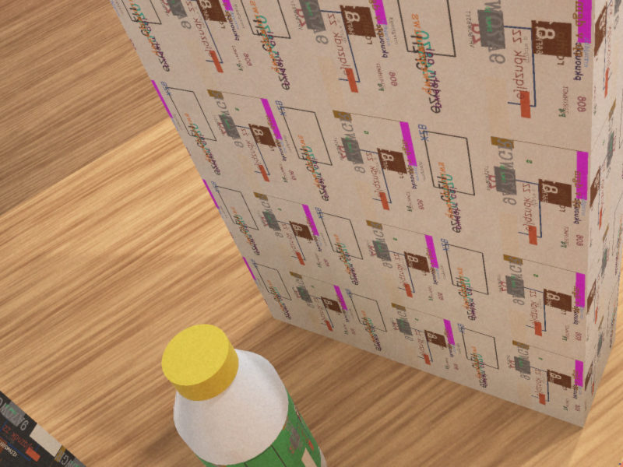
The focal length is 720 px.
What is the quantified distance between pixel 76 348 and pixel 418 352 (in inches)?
9.51

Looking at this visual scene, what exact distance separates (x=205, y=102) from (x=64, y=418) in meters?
0.250

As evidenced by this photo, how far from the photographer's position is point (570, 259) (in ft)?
0.911

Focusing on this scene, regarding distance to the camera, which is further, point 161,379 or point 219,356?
point 161,379

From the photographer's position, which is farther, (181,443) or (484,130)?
(181,443)

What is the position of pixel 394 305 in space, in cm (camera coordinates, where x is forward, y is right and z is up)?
(37.6, 4.3, -3.7)

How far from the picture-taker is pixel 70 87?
7.495 feet

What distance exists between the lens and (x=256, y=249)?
40.8 centimetres

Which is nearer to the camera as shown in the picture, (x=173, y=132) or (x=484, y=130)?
(x=484, y=130)

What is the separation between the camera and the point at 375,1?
0.231 metres

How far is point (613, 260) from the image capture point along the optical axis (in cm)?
32.6

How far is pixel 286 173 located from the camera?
0.333 meters

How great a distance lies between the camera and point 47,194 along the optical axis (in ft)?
2.049

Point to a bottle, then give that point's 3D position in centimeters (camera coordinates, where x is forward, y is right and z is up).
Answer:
(234, 405), at (31.0, -3.3, -7.3)

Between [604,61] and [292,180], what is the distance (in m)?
0.154

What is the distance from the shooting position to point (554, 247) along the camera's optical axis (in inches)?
10.92

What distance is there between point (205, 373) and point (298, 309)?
0.148 m

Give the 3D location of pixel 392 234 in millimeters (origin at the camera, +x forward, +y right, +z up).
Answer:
(327, 37, -1)
